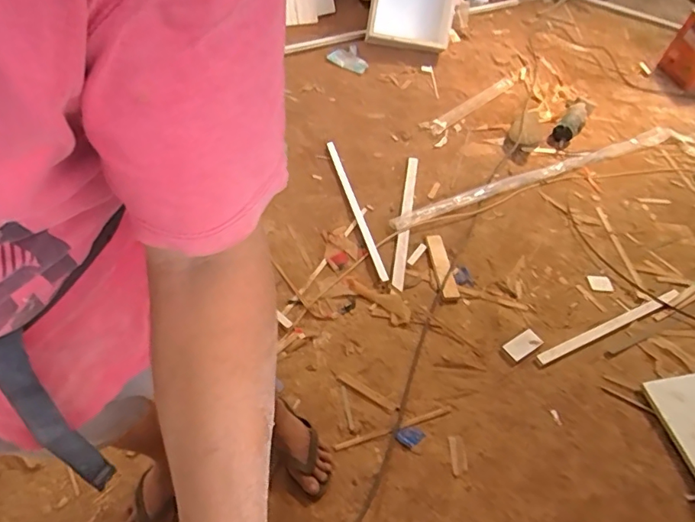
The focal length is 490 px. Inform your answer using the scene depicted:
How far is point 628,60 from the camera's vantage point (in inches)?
83.91

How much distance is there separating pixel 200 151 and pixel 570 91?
2105 mm

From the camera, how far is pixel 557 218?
1.605 meters

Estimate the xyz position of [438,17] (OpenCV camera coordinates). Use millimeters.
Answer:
(379, -1014, 2043)

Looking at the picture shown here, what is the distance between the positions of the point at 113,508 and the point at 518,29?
7.803ft

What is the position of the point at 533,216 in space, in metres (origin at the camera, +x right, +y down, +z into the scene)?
(0.598, -0.145, 1.610)

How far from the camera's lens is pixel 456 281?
4.627 feet

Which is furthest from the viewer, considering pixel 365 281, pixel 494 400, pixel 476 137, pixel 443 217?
pixel 476 137

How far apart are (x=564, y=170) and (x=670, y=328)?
0.636m

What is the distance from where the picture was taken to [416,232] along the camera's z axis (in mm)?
1487

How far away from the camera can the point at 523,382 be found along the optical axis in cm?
123.7

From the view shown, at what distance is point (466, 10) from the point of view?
7.154 ft

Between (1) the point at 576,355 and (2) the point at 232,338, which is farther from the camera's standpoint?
(1) the point at 576,355

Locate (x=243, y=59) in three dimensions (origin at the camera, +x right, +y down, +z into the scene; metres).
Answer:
(-0.045, -0.086, 0.208)

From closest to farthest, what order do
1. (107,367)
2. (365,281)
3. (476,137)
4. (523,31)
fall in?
(107,367) → (365,281) → (476,137) → (523,31)

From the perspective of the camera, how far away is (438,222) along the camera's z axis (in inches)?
60.21

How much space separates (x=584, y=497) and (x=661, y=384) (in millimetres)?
373

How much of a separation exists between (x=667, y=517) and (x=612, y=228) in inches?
33.62

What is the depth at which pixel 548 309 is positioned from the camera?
54.25 inches

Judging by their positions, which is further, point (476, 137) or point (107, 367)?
point (476, 137)

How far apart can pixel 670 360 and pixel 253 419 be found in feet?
4.488

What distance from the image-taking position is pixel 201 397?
263mm

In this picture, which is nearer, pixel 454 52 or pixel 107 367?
pixel 107 367
